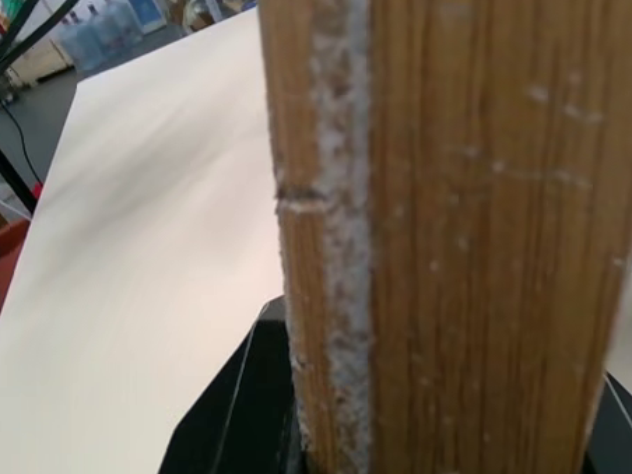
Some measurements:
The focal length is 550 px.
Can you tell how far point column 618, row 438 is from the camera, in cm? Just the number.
5.9

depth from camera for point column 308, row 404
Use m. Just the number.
0.057

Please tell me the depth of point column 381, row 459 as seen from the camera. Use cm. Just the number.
5.4

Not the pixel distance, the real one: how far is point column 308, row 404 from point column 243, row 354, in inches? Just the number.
0.7

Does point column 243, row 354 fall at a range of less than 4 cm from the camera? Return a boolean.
False

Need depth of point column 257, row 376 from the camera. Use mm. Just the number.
68

